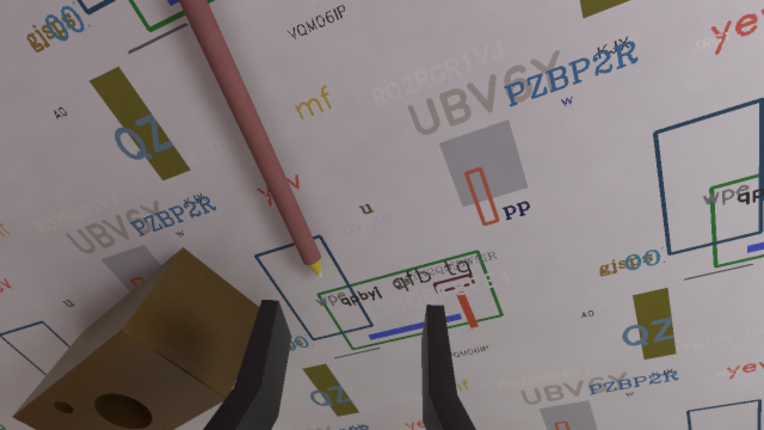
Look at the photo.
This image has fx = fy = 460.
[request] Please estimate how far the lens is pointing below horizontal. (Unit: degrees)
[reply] 57
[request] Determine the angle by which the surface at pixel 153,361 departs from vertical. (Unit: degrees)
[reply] 90
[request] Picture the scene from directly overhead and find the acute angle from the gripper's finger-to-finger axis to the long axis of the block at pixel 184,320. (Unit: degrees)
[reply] 41
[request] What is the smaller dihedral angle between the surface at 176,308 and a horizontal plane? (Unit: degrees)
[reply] 90
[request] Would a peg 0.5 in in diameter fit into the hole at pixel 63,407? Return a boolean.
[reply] false
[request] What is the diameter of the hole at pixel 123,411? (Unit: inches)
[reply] 0.9
